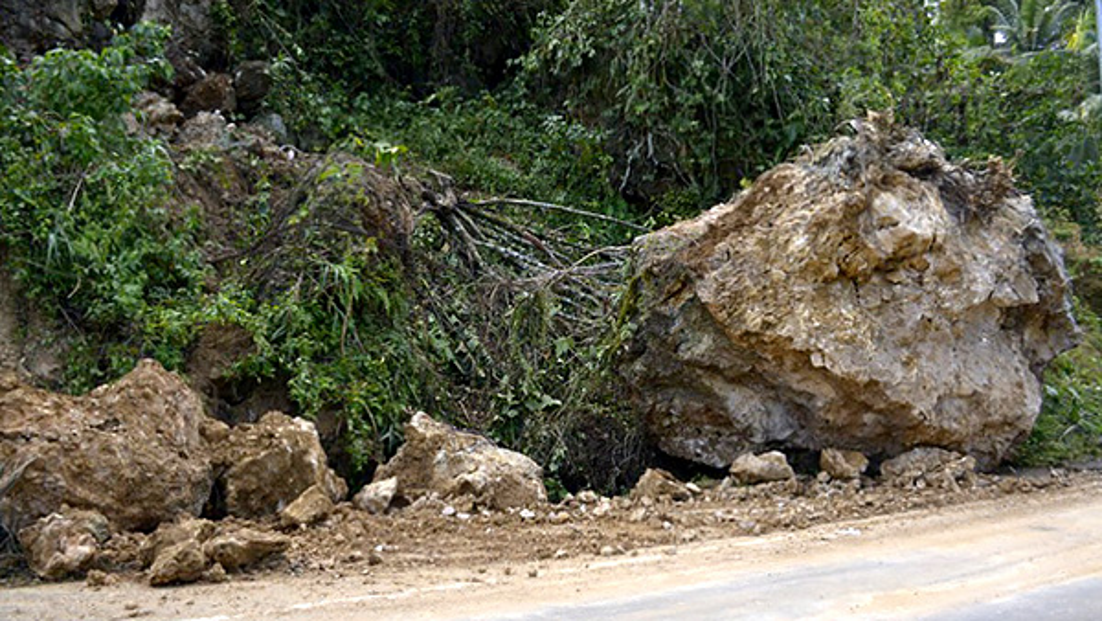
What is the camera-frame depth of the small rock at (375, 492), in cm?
655.9
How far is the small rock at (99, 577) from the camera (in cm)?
500.4
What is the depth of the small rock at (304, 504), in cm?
610.5
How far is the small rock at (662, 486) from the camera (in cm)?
712.9
